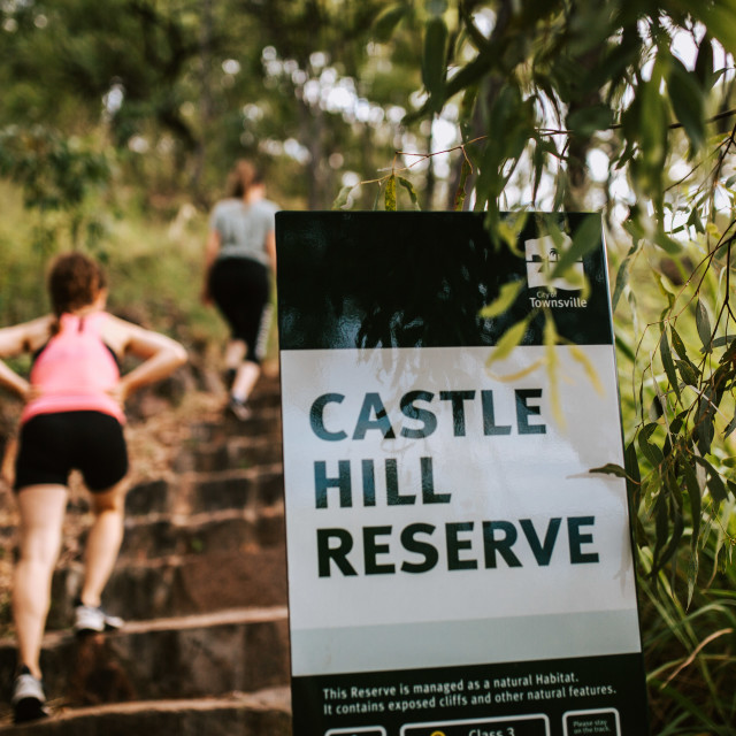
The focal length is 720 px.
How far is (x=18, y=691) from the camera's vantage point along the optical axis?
2.16 m

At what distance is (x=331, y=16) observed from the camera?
8.66 meters

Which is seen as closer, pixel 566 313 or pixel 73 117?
pixel 566 313

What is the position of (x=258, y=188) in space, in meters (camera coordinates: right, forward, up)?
(-0.70, 4.58, 1.15)

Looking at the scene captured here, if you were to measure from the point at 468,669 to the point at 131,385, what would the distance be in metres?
1.99

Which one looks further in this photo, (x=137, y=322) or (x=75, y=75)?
(x=75, y=75)

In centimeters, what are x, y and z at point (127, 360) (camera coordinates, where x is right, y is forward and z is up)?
(-200, 593, 6)

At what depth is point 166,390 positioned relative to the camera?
231 inches

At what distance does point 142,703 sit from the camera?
2340mm

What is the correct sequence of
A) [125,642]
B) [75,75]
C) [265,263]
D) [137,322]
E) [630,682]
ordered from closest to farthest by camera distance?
[630,682], [125,642], [265,263], [137,322], [75,75]

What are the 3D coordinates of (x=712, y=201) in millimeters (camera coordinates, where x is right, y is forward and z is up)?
(580, 1204, 280)

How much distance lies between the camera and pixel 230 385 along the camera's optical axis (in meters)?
4.76

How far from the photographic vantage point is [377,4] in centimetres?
839

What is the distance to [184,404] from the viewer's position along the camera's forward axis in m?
5.82

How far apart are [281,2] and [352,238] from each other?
8.95 meters

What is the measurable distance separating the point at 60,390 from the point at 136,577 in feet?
3.01

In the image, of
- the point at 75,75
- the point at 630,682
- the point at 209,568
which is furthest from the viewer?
the point at 75,75

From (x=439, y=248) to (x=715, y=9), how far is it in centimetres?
55

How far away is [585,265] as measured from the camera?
46.9 inches

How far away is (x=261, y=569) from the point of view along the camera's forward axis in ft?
9.99

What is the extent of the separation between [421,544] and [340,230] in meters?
0.51

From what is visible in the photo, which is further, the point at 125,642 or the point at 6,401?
the point at 6,401

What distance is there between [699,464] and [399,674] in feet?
1.88
